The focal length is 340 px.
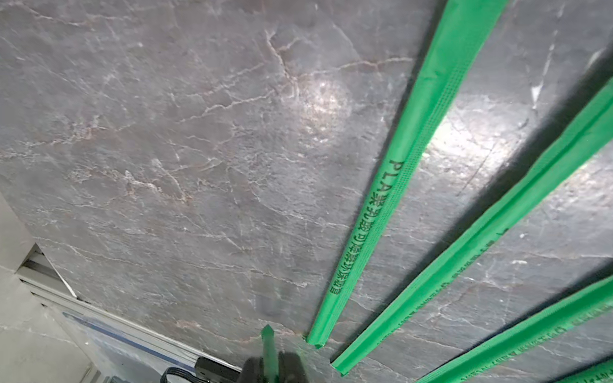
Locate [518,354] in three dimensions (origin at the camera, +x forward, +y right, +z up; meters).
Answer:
(0.169, 0.096, -0.070)

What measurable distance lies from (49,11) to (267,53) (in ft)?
0.28

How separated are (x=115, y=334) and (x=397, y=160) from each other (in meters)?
0.40

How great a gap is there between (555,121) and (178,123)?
0.12 meters

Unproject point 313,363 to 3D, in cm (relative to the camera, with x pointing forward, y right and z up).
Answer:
(26.6, 0.4, -12.4)

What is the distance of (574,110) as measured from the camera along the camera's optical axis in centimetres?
9.7

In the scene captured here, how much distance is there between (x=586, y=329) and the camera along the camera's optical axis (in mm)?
155

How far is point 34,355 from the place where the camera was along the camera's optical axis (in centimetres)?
40.6

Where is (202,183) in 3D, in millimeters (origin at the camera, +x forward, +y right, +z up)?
(156, -50, 4)

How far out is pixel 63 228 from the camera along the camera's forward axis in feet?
0.76

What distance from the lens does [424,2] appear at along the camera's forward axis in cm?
8.7

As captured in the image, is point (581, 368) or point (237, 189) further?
point (581, 368)

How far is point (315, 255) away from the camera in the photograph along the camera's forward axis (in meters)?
0.17

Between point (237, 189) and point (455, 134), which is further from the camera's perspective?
point (237, 189)

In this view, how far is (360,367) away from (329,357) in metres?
0.02

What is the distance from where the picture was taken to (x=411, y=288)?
161 millimetres

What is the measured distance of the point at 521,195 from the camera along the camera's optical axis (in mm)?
112

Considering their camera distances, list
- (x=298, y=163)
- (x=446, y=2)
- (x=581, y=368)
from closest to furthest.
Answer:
(x=446, y=2) < (x=298, y=163) < (x=581, y=368)

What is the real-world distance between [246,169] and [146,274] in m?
0.15

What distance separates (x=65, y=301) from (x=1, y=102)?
0.28 m

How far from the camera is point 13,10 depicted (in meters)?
0.12

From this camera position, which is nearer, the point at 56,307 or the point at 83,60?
the point at 83,60

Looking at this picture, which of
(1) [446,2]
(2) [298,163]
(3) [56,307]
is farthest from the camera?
(3) [56,307]
